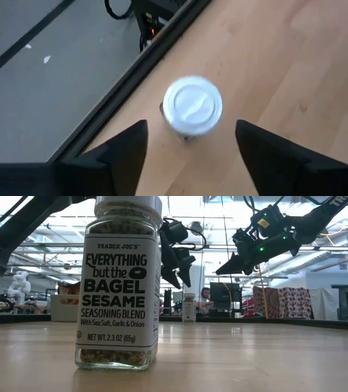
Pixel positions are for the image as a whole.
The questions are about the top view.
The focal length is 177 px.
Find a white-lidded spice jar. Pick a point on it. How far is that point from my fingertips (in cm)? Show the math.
Where the fingertips would meet: at (191, 130), depth ≈ 11.0 cm
White-lidded spice jar: at (192, 105), depth ≈ 13.0 cm
Forward = object depth - fingertip depth = 13.0 - 11.0 = 2.0 cm
Right of the fingertips ≈ 0.3 cm
Down from the fingertips ≈ -1.5 cm
Distance = √(forward² + right² + down²) = √(2.0² + 0.3² + (-1.5)²) = 2.5 cm
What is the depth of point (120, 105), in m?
0.233
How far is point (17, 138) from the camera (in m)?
1.038
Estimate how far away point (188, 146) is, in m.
0.224
